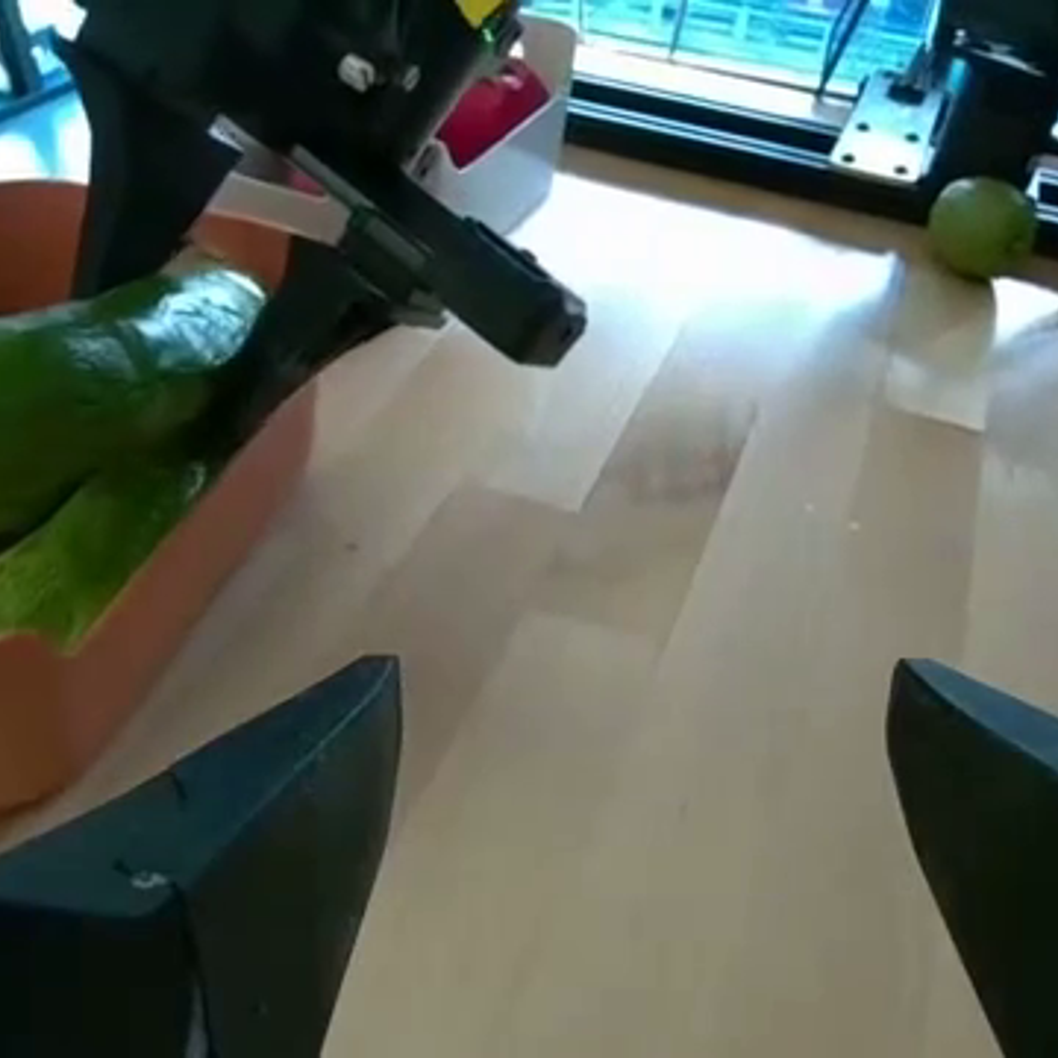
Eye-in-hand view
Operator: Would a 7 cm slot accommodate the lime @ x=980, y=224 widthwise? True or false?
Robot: True.
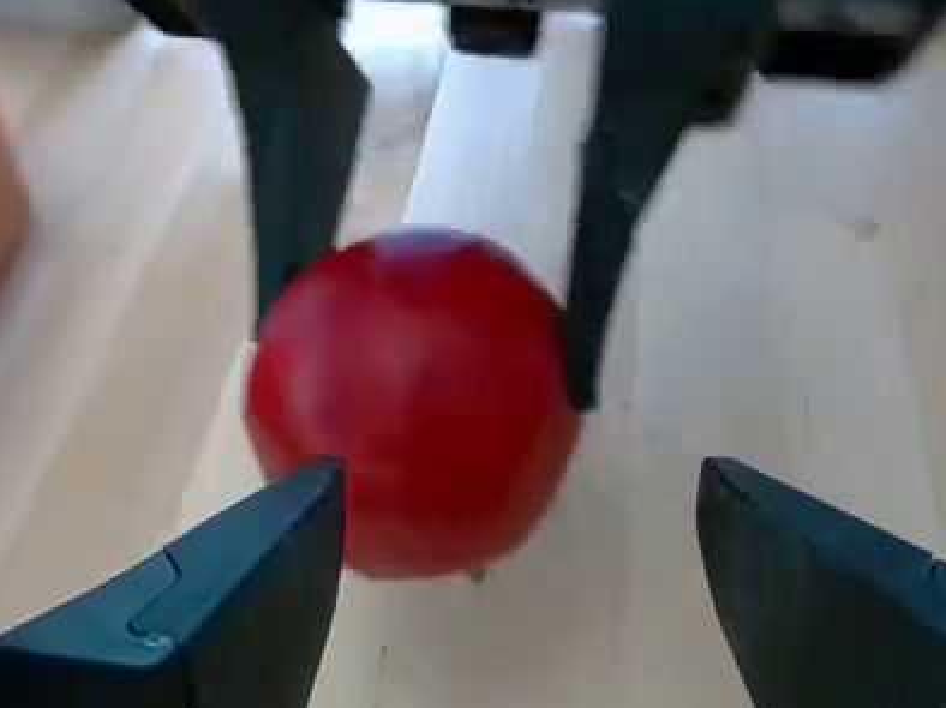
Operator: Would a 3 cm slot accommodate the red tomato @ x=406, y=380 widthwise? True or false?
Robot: False.
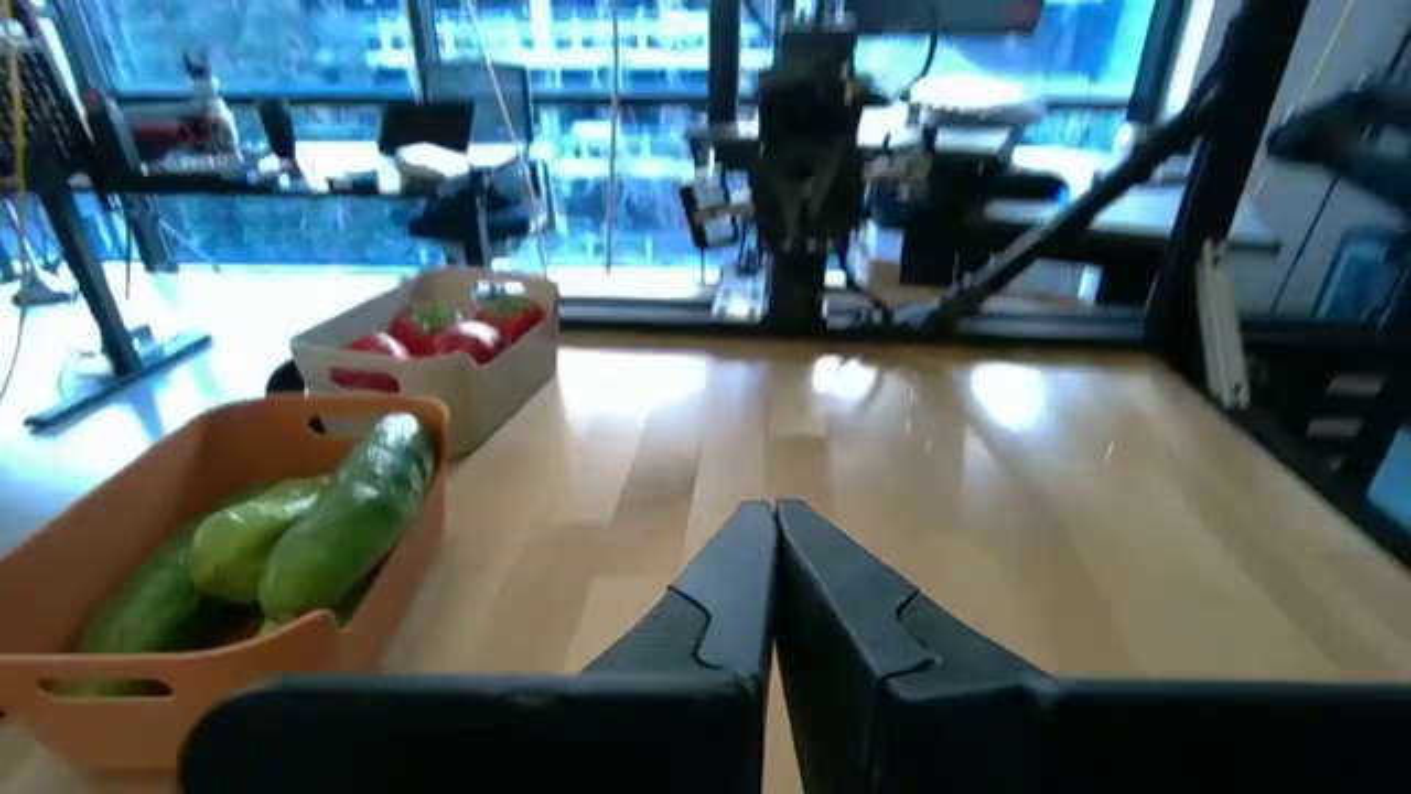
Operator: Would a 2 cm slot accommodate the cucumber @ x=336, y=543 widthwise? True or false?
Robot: False.
